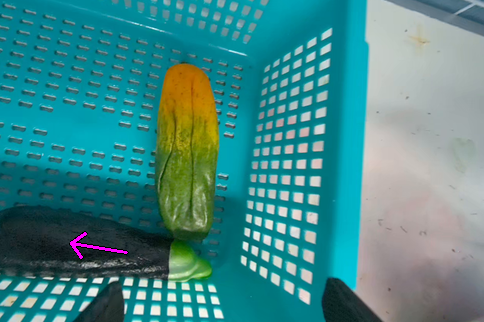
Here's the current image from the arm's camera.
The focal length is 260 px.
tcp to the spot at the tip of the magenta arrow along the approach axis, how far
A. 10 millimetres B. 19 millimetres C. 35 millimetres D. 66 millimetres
D. 66 millimetres
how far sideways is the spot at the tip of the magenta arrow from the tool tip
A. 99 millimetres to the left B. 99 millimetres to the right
A. 99 millimetres to the left
